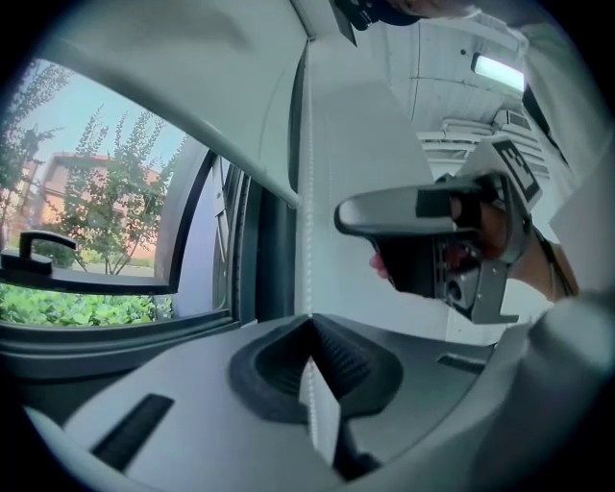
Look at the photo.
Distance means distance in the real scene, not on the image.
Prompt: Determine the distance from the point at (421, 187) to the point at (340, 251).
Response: About 14.8 cm.

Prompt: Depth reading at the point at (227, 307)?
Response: About 16.8 cm.

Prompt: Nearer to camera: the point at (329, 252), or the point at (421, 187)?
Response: The point at (421, 187).

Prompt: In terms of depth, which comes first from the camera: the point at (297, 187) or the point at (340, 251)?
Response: The point at (340, 251).

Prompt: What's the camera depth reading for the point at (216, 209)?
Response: About 23.7 cm.

